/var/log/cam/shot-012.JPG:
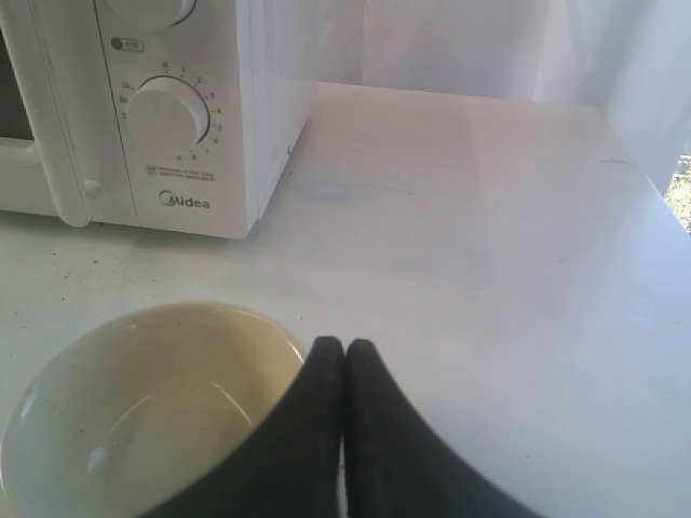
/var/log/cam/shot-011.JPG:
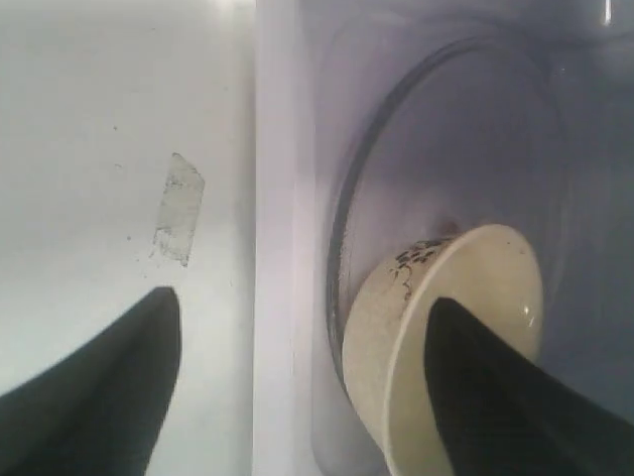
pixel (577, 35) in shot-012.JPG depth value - 0.708 m
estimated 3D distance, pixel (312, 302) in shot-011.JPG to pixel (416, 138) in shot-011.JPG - 0.115 m
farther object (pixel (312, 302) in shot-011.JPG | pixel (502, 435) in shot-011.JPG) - Pixel (312, 302) in shot-011.JPG
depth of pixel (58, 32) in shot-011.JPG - 0.210 m
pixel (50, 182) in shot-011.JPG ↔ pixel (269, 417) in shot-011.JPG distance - 0.155 m
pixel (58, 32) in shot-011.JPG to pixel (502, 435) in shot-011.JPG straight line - 0.222 m
